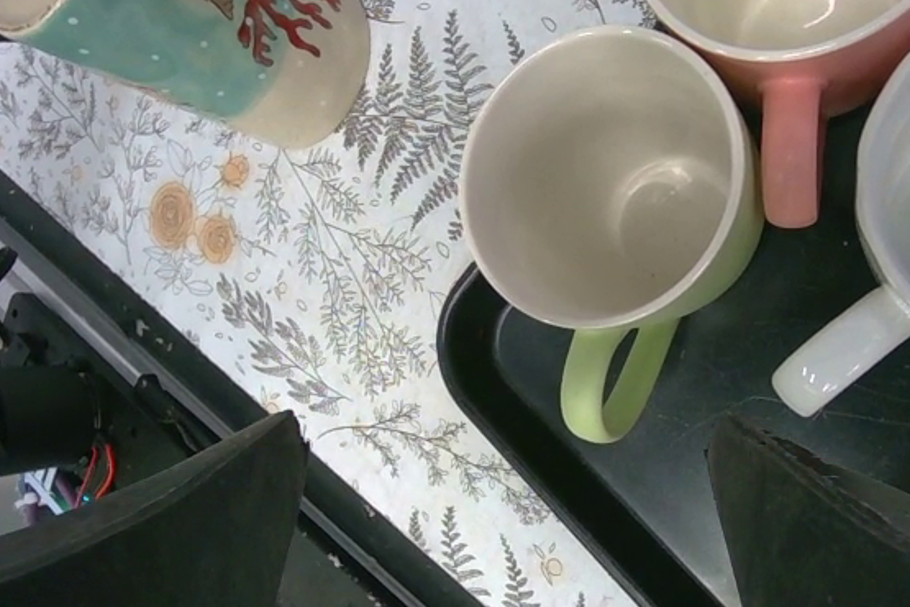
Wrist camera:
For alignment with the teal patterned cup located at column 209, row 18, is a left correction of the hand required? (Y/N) Y
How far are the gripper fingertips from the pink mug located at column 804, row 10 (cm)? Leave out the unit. 20
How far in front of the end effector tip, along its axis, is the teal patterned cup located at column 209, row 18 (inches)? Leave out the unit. 7
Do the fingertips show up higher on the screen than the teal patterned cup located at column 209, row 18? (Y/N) N
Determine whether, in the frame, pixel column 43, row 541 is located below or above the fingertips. below
